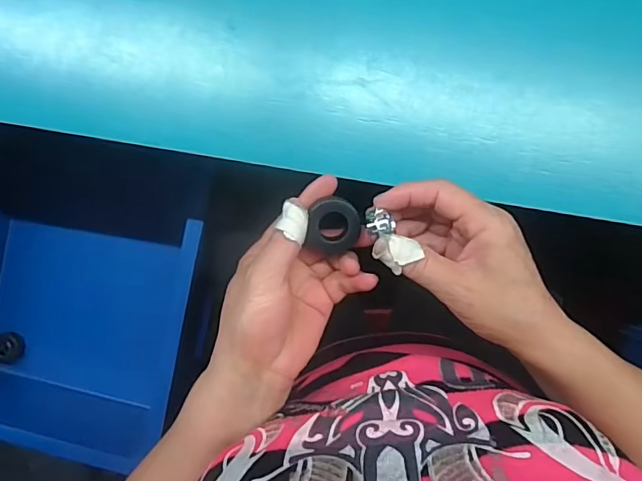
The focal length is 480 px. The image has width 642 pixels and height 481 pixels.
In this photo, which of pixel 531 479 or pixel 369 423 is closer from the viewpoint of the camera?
pixel 531 479

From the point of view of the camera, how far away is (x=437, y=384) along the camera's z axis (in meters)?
0.32

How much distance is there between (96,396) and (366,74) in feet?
2.10

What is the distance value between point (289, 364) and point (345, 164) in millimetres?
144

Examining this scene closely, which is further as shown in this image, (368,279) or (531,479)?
(368,279)

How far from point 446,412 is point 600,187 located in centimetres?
18.7

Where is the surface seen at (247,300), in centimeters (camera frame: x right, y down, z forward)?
(-4.5, 3.7, 29.9)

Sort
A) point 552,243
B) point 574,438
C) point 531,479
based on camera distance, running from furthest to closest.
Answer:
point 552,243 → point 574,438 → point 531,479

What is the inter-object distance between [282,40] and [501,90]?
6.39 inches

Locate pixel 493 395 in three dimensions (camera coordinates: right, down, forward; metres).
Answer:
(0.108, 0.096, 0.299)

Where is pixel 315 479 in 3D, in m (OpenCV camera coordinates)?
(-0.003, 0.124, 0.253)

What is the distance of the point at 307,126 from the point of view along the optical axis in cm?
34.5

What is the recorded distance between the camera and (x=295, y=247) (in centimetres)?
31.4

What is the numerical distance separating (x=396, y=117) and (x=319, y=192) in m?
0.08

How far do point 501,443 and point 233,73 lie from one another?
29.7cm

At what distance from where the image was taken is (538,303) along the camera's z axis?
0.935 ft

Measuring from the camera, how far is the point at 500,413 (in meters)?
0.28

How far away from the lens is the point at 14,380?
0.68m

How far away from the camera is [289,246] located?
0.31m

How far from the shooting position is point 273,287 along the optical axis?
0.30m

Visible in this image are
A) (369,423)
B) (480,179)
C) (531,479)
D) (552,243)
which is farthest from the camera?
(552,243)

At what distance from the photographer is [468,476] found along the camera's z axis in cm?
24.1

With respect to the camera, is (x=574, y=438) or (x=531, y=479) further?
(x=574, y=438)
